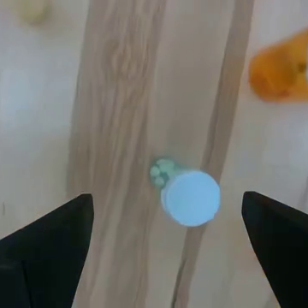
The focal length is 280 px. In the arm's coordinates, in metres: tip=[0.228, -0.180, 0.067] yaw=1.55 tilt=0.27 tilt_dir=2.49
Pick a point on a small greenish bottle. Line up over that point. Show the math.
Small greenish bottle: at (190, 197)
Going straight down, the gripper lands at: (159, 195)
Offset right in the picture: about 0.014 m
Offset up in the picture: about -0.001 m
Picture right, in the arm's axes = (cos(yaw), sin(yaw)) = (cos(1.55), sin(1.55)) = (0.021, 1.000)
Picture up, in the arm's axes = (-sin(yaw), cos(yaw)) = (-1.000, 0.021)
Move = offset right * picture right + offset up * picture up = 0.014 * (0.021, 1.000) + (-0.001) * (-1.000, 0.021) = (0.001, 0.014) m
New position = tip + move = (0.228, -0.180) + (0.001, 0.014) = (0.229, -0.166) m
Length of the move = sqrt(0.001^2 + 0.014^2) = 0.014 m
Already lined up (within 0.02 m)? 0.014 < 0.02, so yes
